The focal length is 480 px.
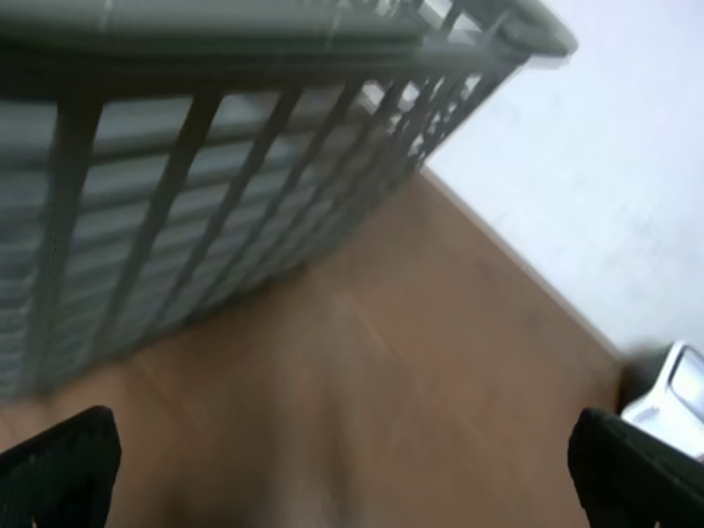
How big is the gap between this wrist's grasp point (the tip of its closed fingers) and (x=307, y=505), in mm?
267

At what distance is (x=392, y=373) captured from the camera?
0.442m

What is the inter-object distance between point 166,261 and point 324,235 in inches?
6.84

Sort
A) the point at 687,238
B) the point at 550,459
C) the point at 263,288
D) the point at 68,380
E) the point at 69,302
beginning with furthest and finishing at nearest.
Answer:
1. the point at 687,238
2. the point at 550,459
3. the point at 263,288
4. the point at 68,380
5. the point at 69,302

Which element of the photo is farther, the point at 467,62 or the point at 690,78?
the point at 690,78

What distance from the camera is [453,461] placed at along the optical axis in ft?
1.362

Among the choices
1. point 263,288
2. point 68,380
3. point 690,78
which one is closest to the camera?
point 68,380

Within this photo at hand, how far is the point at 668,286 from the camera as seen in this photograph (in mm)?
630

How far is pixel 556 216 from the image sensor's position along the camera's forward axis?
670mm

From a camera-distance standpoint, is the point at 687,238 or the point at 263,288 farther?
the point at 687,238

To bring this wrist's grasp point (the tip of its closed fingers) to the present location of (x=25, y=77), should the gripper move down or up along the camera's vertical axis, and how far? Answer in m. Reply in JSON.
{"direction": "up", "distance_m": 0.071}

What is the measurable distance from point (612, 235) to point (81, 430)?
0.689 metres

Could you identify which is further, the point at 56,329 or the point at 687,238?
the point at 687,238

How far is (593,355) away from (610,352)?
0.049m

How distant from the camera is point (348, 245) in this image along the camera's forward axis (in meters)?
0.524

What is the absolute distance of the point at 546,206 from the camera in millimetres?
671

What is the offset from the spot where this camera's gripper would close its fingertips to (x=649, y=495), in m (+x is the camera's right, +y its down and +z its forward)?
(0.049, 0.001, -0.022)

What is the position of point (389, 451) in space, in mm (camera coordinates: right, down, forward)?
(30, 152, 388)

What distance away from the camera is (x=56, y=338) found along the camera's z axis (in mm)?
221

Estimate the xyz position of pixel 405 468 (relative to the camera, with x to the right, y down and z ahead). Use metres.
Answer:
(0.043, 0.165, 0.385)

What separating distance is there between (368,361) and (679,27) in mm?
501

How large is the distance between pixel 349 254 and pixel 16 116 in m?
0.419

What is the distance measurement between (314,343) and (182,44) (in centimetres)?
33.3

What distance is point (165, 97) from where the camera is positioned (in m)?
0.121

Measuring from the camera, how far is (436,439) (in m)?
0.421

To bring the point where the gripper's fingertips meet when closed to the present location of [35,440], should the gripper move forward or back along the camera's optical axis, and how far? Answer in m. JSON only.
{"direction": "back", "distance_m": 0.021}

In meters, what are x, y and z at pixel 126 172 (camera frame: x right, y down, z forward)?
(-0.069, -0.028, 0.143)
